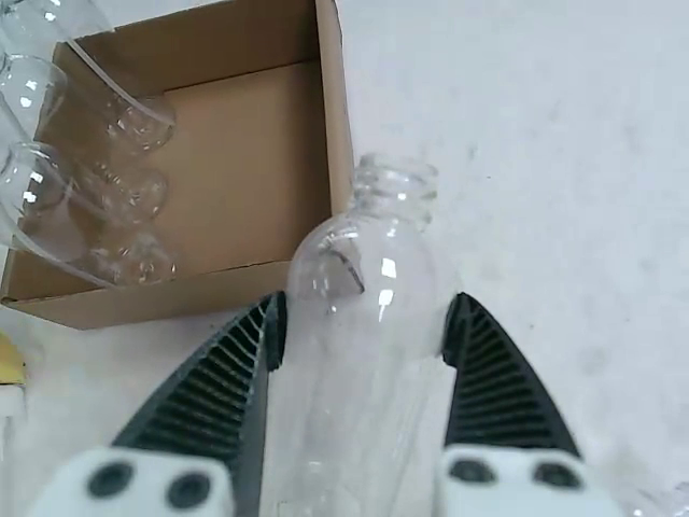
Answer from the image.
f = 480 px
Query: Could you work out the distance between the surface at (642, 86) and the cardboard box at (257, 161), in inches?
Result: 8.4 in.
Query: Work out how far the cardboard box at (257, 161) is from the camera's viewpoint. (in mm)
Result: 288 mm.
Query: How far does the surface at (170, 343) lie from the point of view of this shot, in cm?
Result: 25.1 cm.
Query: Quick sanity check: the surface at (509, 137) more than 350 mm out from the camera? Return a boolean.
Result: False
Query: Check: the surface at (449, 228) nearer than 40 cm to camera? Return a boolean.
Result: True
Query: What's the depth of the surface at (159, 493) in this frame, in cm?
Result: 7.0 cm.
